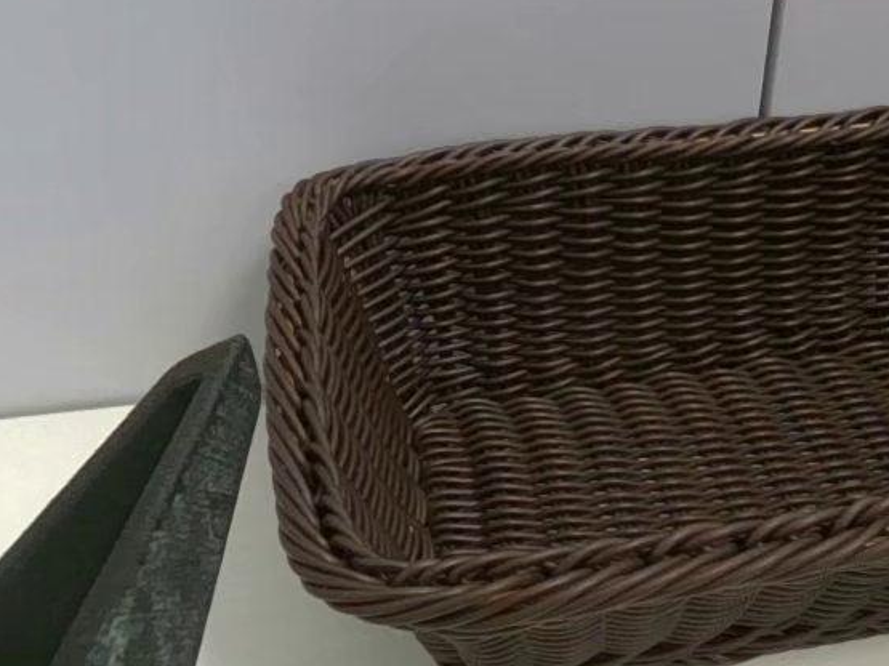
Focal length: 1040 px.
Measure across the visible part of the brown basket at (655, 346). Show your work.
Actual span ≈ 18.9 cm
Opposite edges: (773, 118), (845, 638)
Apparent span = √((845 − 773)² + (638 − 118)²) = 525 px
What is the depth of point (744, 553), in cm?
24.9
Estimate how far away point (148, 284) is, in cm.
40.2
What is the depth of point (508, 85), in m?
0.368
